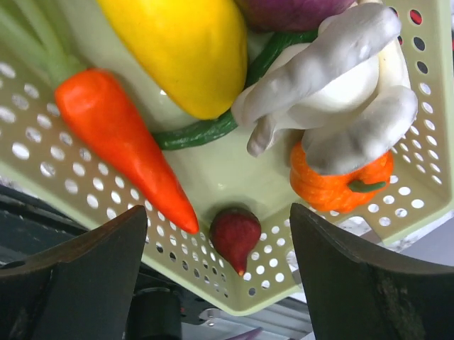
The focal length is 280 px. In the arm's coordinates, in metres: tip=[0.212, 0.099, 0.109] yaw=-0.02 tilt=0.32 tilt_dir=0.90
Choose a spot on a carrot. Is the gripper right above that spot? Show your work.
Carrot: pixel (96, 109)
Going straight down, the gripper lands at: (201, 144)
Error right in the picture ≈ -0.059 m
Error up in the picture ≈ 0.041 m
Picture right, in the arm's axes = (cos(yaw), sin(yaw)) = (cos(-0.02), sin(-0.02)) = (1.000, -0.020)
Picture up, in the arm's axes = (-sin(yaw), cos(yaw)) = (0.020, 1.000)
Move = error right × picture right + error up × picture up = -0.059 × (1.000, -0.020) + 0.041 × (0.020, 1.000) = (-0.058, 0.042) m
Target = tip + move = (0.212, 0.099) + (-0.058, 0.042) = (0.154, 0.141) m
Length of the move = √((-0.058)² + 0.042²) = 0.072 m
Lined up (within 0.02 m)? 0.072 ≥ 0.02, so no
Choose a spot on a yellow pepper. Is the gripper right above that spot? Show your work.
Yellow pepper: pixel (188, 44)
Going straight down, the gripper lands at: (201, 144)
Error right in the picture ≈ -0.004 m
Error up in the picture ≈ 0.075 m
Picture right, in the arm's axes = (cos(yaw), sin(yaw)) = (cos(-0.02), sin(-0.02)) = (1.000, -0.020)
Picture up, in the arm's axes = (-sin(yaw), cos(yaw)) = (0.020, 1.000)
Move = error right × picture right + error up × picture up = -0.004 × (1.000, -0.020) + 0.075 × (0.020, 1.000) = (-0.003, 0.075) m
Target = tip + move = (0.212, 0.099) + (-0.003, 0.075) = (0.209, 0.174) m
Length of the move = √((-0.003)² + 0.075²) = 0.075 m
Lined up (within 0.02 m)? 0.075 ≥ 0.02, so no
